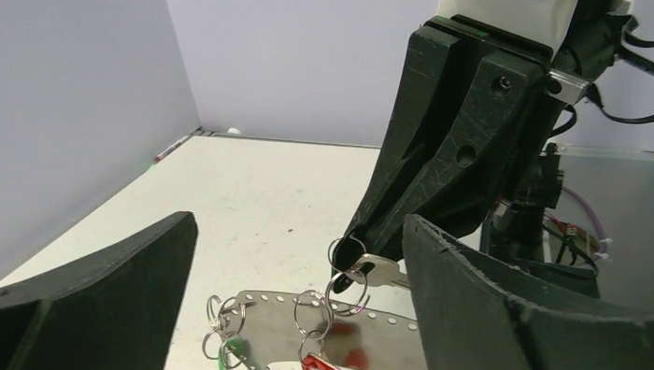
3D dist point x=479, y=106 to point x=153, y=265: 142 mm
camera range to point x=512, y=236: 561 mm
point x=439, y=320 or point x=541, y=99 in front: point x=439, y=320
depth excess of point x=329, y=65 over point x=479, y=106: 704 mm
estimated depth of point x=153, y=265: 111 mm
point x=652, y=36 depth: 659 mm
